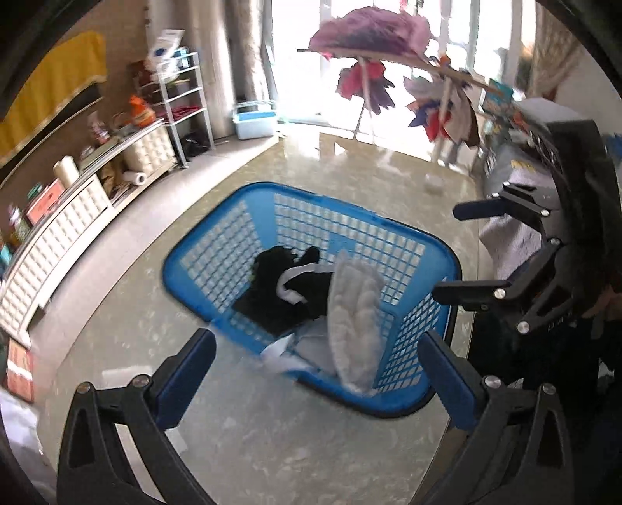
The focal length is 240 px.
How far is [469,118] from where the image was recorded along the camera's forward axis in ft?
1.951

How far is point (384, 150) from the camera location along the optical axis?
653 mm

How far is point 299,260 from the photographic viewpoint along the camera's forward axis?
0.304m

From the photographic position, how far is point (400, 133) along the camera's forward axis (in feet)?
5.279

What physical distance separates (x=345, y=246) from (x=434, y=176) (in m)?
0.415

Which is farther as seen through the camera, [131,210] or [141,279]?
[131,210]

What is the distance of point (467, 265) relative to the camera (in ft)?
1.234

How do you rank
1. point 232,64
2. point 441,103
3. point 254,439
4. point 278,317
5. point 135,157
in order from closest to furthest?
point 254,439, point 278,317, point 441,103, point 135,157, point 232,64

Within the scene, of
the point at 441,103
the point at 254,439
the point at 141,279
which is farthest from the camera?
the point at 441,103

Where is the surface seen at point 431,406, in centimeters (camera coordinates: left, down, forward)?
(-15.1, 18.6, 23.6)

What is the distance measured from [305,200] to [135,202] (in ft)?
5.046

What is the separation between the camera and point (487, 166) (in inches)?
46.42

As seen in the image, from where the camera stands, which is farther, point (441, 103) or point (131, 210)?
point (131, 210)

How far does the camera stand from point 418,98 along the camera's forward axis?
0.676 meters

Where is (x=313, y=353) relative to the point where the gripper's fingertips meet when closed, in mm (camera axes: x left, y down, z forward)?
(0, 79, 146)

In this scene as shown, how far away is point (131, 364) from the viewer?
26.3 centimetres

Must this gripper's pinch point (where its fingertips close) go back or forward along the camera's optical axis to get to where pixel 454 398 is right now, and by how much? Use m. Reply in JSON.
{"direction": "back", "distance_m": 0.066}

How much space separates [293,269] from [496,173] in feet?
4.647

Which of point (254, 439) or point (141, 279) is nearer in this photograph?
point (254, 439)

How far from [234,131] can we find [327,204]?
183.5cm

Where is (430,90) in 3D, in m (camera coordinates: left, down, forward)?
(-0.419, -0.611, 0.618)

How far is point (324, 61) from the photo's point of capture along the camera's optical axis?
136.8 centimetres

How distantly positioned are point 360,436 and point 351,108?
6.594 ft

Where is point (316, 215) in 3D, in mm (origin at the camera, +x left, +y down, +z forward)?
(-4, -54, 281)

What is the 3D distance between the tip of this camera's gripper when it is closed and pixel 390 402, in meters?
0.084

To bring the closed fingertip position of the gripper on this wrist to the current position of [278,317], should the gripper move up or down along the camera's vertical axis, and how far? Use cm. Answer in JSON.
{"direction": "down", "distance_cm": 3.9}

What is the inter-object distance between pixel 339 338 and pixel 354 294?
0.195 ft
